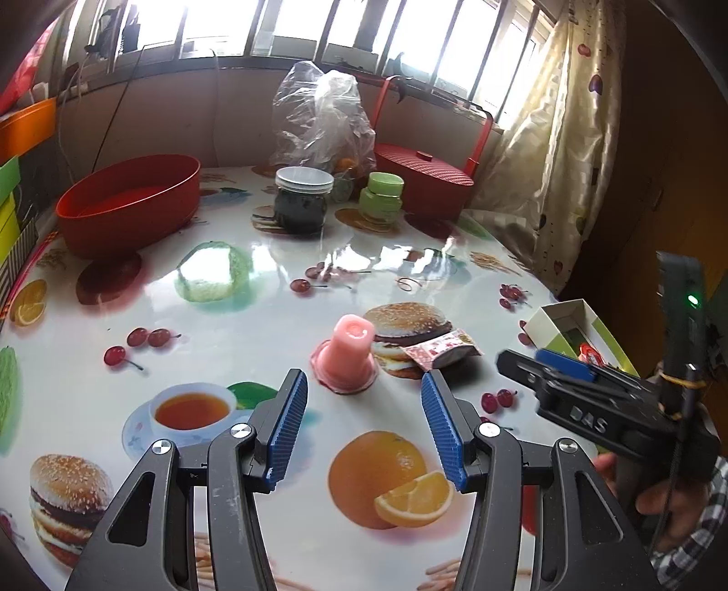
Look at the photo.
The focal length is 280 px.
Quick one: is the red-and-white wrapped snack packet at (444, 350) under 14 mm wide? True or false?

False.

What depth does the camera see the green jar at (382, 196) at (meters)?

0.360

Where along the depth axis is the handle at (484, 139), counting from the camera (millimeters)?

453

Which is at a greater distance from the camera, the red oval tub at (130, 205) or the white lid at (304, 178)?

white lid

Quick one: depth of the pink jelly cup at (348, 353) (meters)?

0.172

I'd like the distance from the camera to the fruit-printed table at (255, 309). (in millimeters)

218

